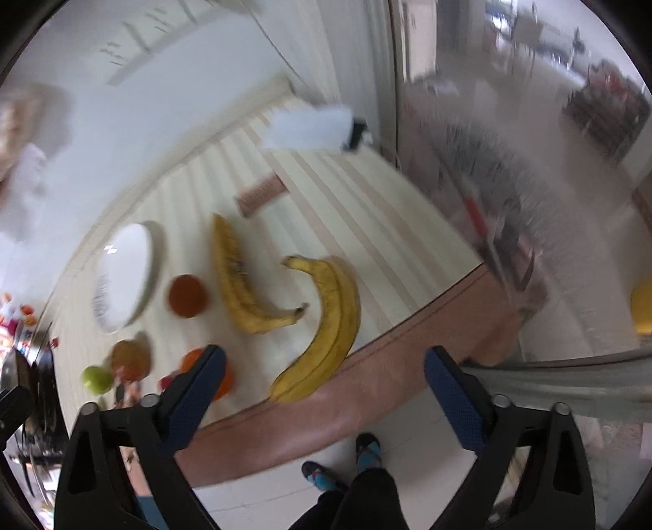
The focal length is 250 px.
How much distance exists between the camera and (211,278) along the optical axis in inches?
12.66

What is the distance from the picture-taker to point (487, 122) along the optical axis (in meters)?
0.25

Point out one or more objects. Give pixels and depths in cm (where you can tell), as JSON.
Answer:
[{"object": "glass door", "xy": [530, 163]}, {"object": "plate", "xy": [124, 277], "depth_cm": 37.3}]

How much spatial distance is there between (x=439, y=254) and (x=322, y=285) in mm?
134

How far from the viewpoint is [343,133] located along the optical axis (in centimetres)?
33.5

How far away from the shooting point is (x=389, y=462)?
0.82 meters

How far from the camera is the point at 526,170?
24.0 centimetres

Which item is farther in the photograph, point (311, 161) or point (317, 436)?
point (311, 161)

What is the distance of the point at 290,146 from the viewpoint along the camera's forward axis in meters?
0.36

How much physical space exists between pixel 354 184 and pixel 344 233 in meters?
0.07

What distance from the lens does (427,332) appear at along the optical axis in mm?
237

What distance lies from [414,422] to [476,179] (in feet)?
3.01

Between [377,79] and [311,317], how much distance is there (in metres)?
0.43

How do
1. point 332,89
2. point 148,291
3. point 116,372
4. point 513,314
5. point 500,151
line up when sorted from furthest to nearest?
point 332,89
point 148,291
point 500,151
point 116,372
point 513,314

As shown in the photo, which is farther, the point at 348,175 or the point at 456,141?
the point at 456,141

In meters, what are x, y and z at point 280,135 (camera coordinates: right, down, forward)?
(-0.070, -0.231, 0.364)

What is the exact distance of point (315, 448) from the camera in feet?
0.75

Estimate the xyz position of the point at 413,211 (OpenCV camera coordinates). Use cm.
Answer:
(10.7, -7.8, 28.1)
